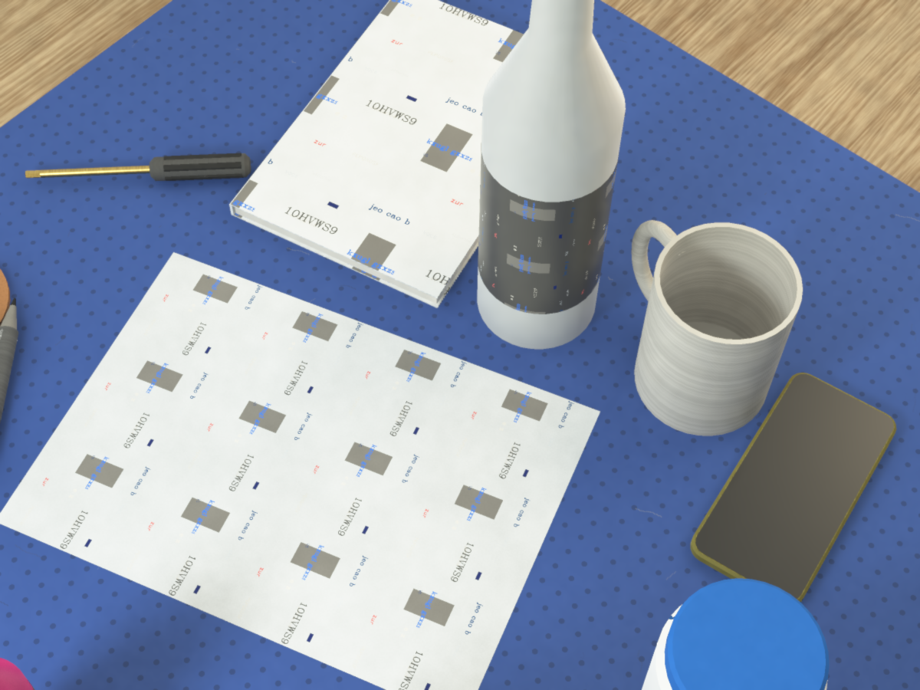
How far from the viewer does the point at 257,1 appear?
41.94 inches

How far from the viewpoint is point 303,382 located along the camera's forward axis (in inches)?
35.16

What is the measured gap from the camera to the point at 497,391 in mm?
890

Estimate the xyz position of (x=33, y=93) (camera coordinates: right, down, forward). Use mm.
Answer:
(-597, -351, 2027)

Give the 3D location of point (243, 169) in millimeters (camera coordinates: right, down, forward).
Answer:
(-144, -117, 965)

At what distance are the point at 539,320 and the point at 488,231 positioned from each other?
0.245 feet

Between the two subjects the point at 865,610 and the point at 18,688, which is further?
the point at 865,610

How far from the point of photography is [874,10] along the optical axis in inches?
83.50

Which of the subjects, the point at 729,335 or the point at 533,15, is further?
the point at 729,335

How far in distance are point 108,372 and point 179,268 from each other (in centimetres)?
8.6

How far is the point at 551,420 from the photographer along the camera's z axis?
0.88 metres

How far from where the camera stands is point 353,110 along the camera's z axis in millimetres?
995

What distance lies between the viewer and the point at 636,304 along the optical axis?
0.93 meters

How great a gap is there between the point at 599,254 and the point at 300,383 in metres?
0.20

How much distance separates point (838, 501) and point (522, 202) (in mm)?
257

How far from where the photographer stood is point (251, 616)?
31.96 inches

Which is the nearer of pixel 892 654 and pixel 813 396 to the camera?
pixel 892 654
